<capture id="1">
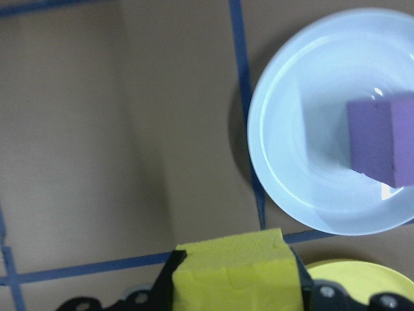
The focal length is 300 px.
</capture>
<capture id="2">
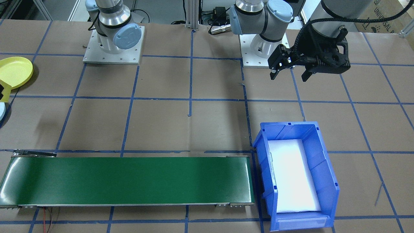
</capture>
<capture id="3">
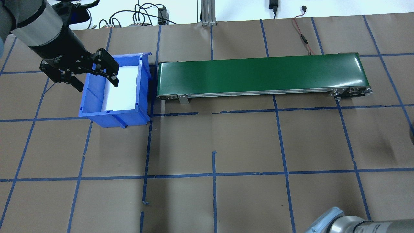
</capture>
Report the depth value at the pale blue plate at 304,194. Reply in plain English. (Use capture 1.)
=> The camera sees the pale blue plate at 304,194 at a depth of 267mm.
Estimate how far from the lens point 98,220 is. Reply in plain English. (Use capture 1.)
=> Relative to the camera, point 98,220 sits at a depth of 278mm.
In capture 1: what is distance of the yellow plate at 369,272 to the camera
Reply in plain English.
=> The z-distance from the camera to the yellow plate at 369,272 is 279mm.
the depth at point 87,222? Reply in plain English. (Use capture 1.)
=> Looking through the camera, point 87,222 is about 278mm away.
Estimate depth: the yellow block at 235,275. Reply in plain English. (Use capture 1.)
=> The distance from the camera to the yellow block at 235,275 comes out to 116mm.
